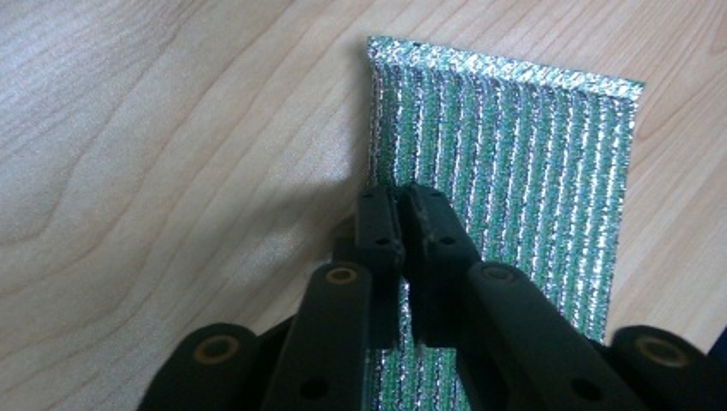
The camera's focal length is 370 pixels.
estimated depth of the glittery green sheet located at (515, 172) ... 0.116m
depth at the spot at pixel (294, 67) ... 0.103m
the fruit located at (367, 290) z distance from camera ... not found
